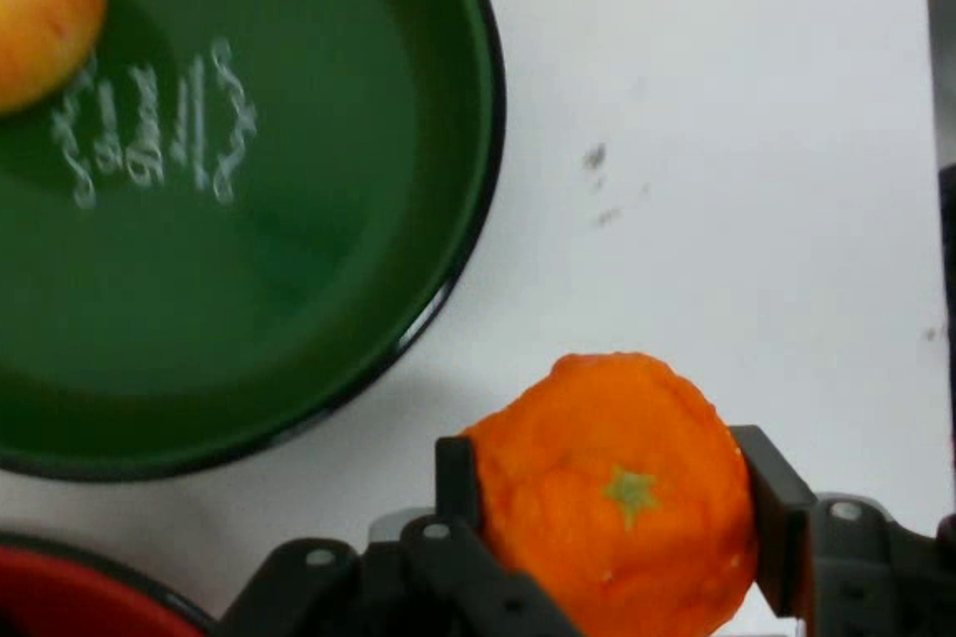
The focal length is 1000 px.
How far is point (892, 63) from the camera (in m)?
0.30
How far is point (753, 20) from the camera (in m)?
0.30
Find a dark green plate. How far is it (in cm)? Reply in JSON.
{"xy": [168, 261], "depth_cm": 29.4}
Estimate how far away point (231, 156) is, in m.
0.30
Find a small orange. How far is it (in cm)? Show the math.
Pixel: (613, 476)
Edge pixels: (485, 523), (746, 475)
Size in the image = √((746 - 485)² + (523 - 475)²) = 265 px
Physical size ≈ 4.5 cm
Depth = focal length · physical size / size in the image = 1000 · 4.5 / 265 = 17.0 cm
